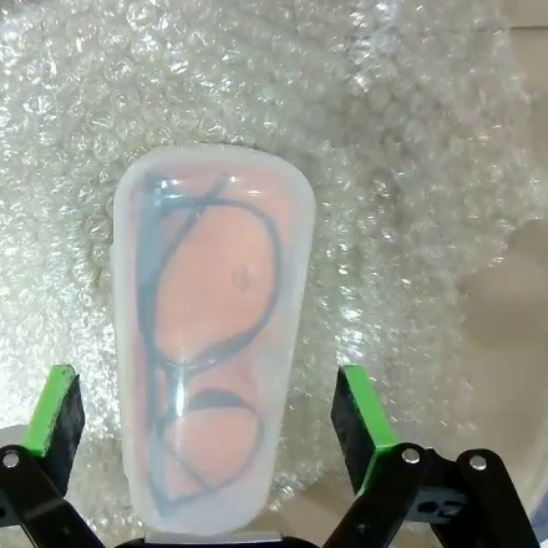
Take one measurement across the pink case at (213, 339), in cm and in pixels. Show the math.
True size ≈ 6.1 cm
Edges: (116, 333), (294, 345)
Size in the image = sqrt((294 - 116)^2 + (345 - 333)^2) = 178 px
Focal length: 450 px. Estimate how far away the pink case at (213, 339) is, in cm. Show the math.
Depth = focal length * true size / size in the image = 450 * 6.1 / 178 = 15.4 cm
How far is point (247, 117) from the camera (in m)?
0.139
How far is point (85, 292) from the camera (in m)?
0.154
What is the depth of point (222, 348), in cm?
14.9
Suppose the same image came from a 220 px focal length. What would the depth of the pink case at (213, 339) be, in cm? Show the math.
Depth = focal length * true size / size in the image = 220 * 6.1 / 178 = 7.5 cm
